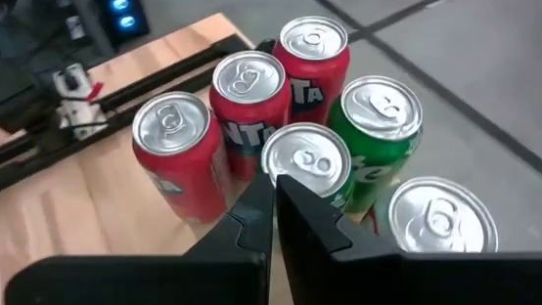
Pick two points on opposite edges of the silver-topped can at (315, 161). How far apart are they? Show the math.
Physical size ≈ 5.4 cm
Edge pixels: (266, 143), (350, 174)
Size in pixels = sqrt((350 - 266)^2 + (174 - 143)^2) = 90 px
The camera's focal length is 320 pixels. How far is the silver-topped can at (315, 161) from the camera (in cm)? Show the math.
Depth = focal length * physical size / size in pixels = 320 * 5.4 / 90 = 19.2 cm
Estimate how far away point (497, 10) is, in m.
1.920
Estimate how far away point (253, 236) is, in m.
0.065
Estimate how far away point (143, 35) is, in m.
2.018
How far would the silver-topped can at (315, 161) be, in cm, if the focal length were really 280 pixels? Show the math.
Depth = focal length * physical size / size in pixels = 280 * 5.4 / 90 = 16.8 cm
